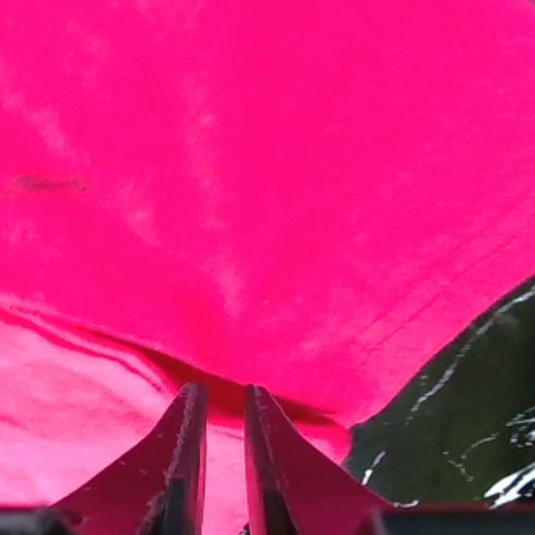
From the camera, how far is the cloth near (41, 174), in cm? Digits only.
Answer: 13.3
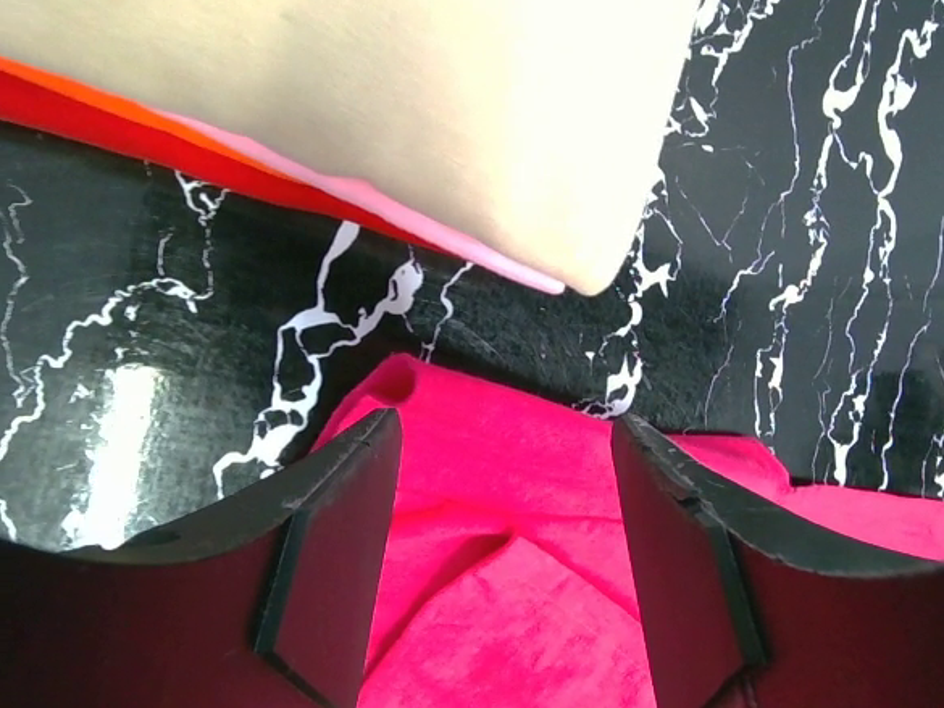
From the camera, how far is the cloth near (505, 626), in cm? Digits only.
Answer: 25.5
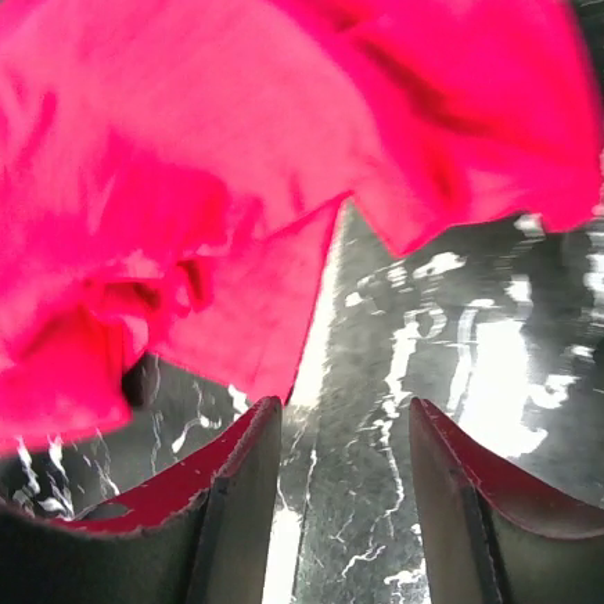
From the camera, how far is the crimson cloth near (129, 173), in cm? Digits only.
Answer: 27.4
